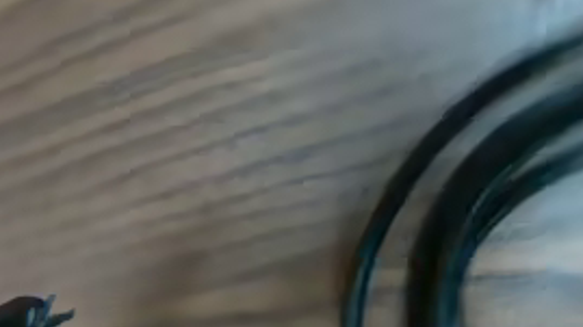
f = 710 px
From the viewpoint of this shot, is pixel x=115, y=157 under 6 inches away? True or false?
false

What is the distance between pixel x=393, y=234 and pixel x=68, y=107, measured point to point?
3.4 inches

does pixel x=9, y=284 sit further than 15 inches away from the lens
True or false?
false

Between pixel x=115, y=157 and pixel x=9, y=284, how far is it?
1.6 inches

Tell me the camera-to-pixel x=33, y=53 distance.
7.4 inches

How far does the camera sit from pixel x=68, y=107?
7.3 inches

